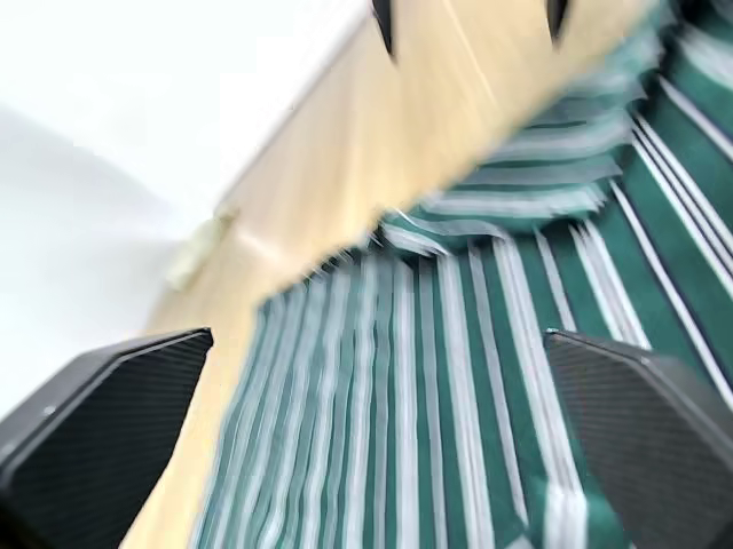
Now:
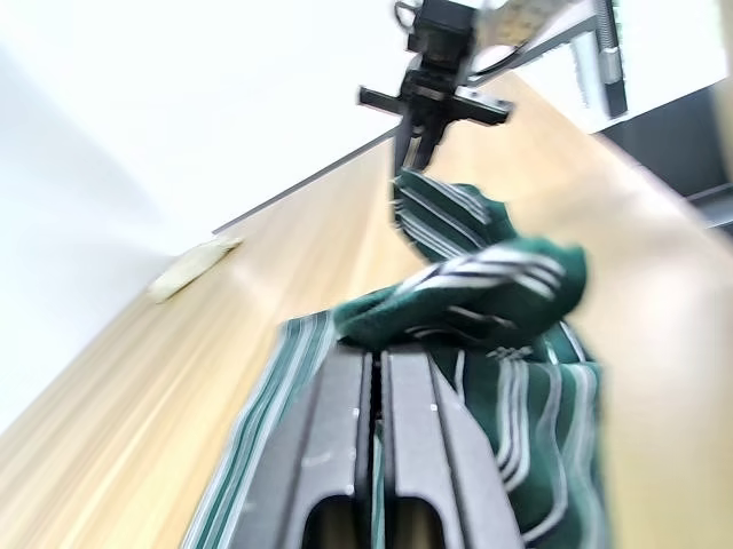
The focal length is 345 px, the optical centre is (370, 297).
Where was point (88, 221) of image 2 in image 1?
[89, 228]
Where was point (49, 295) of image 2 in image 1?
[77, 310]
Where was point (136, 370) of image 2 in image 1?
hidden
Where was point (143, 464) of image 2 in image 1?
[186, 457]
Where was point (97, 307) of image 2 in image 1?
[127, 309]
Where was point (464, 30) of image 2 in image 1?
out of view
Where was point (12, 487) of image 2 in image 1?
hidden
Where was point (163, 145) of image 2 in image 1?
[134, 128]
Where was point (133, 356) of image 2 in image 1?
hidden
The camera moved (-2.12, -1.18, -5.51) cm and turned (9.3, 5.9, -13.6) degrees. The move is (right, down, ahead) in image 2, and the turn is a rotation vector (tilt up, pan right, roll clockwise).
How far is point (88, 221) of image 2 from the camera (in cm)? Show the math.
Match in image 1: (89, 228)
Lens distortion: small
Corrected for the turn = (89, 228) rotated by (-9.3, -5.9, 13.6) degrees = (56, 209)
Shift in x = 56 − 88 = -32 px
Pixels from centre = 56 − 370 = -314 px
Depth = (focal length × move right − pixels from centre × move ahead) / shift = (345 × (-2.12) − (-314) × (-5.51)) / (-32) = (-731.4 − 1730.14) / (-32) = -2461.54 / (-32) = 76.9 cm
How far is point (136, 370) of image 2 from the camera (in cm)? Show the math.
Match in image 1: hidden, so can't triangulate
Depth by eye ≈ 50.9 cm
